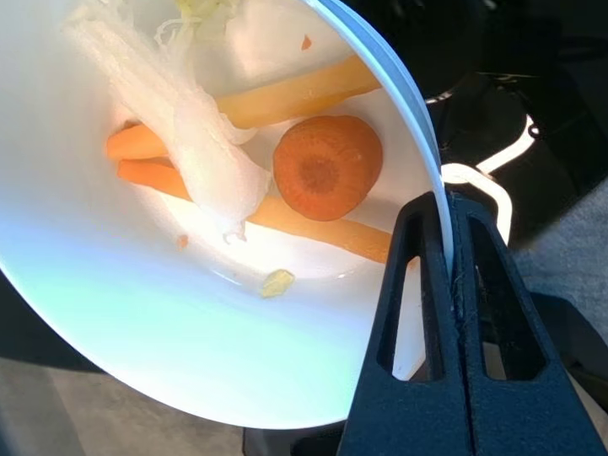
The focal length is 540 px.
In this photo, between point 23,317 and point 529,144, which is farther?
point 23,317

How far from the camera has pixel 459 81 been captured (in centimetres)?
26.9

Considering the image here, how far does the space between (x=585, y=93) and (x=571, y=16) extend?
0.124 feet

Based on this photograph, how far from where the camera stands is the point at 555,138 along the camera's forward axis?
26.3 centimetres

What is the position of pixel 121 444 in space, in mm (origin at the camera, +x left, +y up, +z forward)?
(387, -471, 1253)

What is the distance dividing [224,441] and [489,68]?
106.5 cm

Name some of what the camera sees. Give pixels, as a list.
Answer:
- scraps (317,165)
- dish (95,280)

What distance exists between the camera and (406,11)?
0.868ft

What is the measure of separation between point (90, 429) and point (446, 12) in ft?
4.112

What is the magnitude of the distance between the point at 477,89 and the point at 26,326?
380 millimetres

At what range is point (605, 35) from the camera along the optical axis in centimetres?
23.6

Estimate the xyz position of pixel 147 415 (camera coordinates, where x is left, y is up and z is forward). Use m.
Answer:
(0.316, -0.389, 1.186)

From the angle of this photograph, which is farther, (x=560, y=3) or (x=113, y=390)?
(x=113, y=390)

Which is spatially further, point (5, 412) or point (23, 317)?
point (5, 412)

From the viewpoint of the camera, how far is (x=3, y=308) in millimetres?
452

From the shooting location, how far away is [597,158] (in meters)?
0.259

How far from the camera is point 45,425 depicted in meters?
1.297

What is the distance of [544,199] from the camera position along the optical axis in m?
0.277
